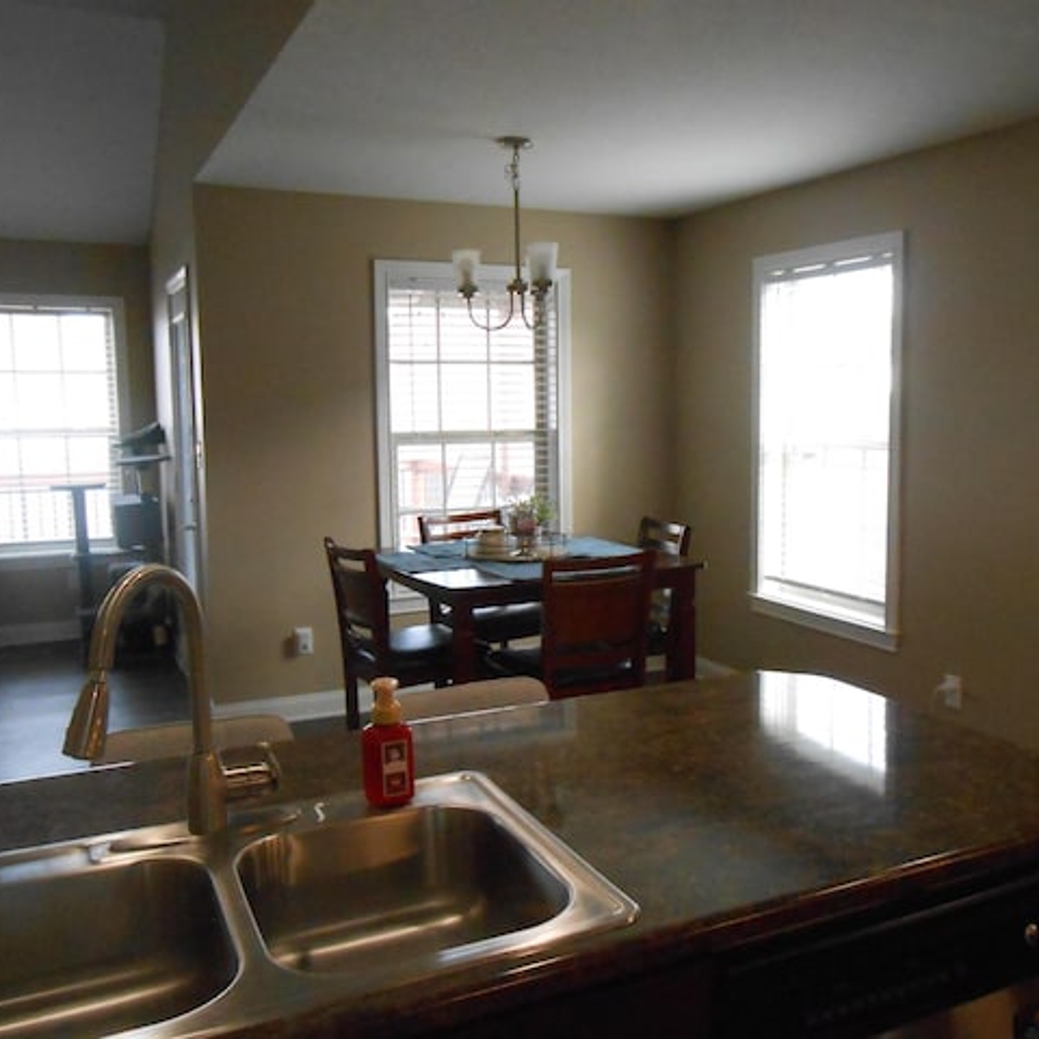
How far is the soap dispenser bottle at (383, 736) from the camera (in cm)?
149.4
